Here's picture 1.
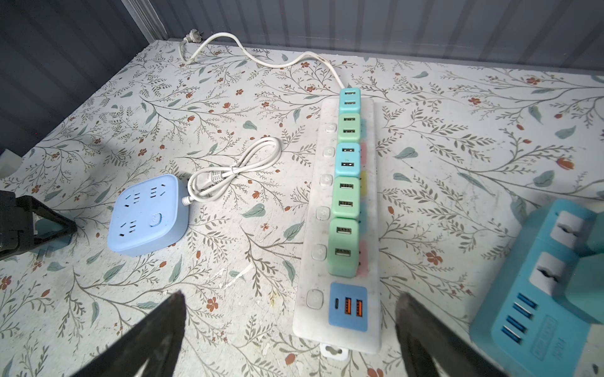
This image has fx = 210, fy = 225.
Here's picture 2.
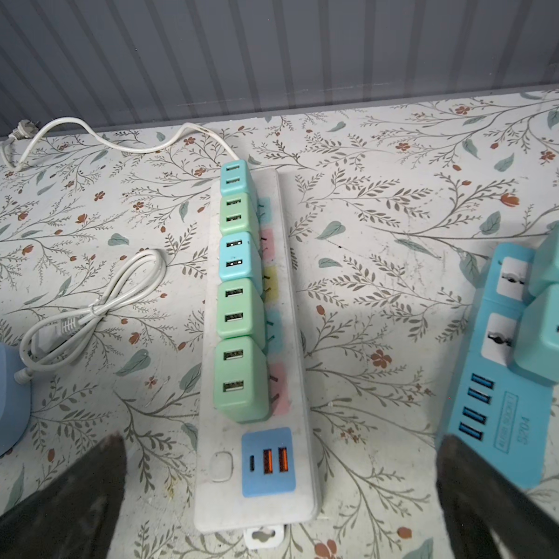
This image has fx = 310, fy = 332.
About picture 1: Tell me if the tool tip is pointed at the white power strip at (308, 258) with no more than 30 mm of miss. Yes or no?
no
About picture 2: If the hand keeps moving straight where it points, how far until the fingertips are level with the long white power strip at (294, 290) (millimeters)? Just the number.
177
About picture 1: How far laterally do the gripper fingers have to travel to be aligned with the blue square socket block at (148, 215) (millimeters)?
left: 189
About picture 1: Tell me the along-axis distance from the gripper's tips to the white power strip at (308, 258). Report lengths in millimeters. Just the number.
103
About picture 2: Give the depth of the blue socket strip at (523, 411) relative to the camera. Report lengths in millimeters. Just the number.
187
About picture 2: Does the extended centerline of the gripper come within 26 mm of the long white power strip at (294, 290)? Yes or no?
no
